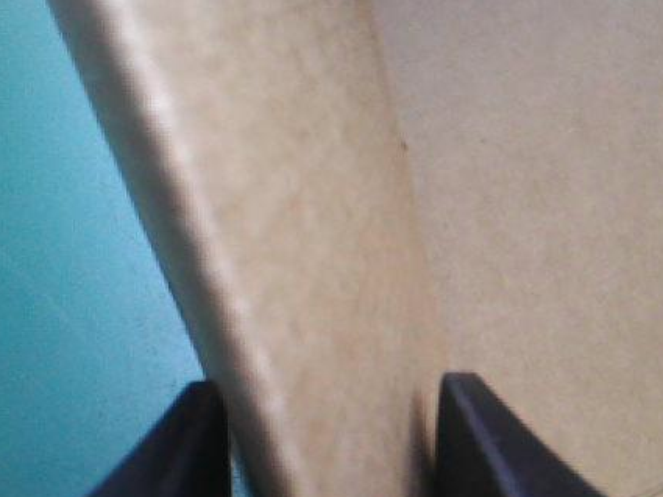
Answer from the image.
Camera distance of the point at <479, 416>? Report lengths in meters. It's about 0.100 meters away.
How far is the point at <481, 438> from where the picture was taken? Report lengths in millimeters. The camera is 95 millimeters from the point at <481, 438>.
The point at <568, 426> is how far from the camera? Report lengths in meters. About 0.192 meters.
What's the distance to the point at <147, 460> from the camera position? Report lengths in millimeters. 92 millimeters.
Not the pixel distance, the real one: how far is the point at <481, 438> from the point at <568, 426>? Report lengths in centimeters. About 10.7 centimeters, straight-line.
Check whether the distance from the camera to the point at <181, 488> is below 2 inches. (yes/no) No
